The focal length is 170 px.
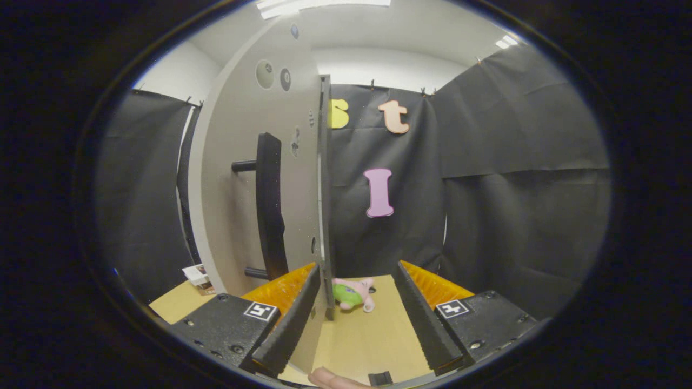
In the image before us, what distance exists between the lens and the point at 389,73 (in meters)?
0.991

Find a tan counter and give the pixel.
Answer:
(373, 340)

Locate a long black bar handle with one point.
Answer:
(270, 208)

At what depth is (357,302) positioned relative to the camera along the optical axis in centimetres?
58.0

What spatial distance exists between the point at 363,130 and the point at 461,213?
779mm

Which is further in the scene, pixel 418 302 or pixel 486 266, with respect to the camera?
pixel 486 266

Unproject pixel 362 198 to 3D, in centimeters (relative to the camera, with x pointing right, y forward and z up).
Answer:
(6.5, 99.8, -1.1)

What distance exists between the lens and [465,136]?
694mm

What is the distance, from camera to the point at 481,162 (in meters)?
0.615

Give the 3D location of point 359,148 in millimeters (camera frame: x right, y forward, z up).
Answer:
(47, 978, 320)

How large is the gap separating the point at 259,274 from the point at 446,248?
1.051 metres

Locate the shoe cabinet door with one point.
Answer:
[244,194]

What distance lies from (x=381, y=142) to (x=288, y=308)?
1.020 m

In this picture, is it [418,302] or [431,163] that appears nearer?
[418,302]

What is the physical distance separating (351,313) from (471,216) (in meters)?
0.757

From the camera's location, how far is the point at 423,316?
7.3cm

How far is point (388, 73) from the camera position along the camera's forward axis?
0.991 metres

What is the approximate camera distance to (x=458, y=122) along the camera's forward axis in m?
0.717

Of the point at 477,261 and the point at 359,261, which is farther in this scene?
the point at 359,261

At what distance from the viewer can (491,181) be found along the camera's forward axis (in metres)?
0.567
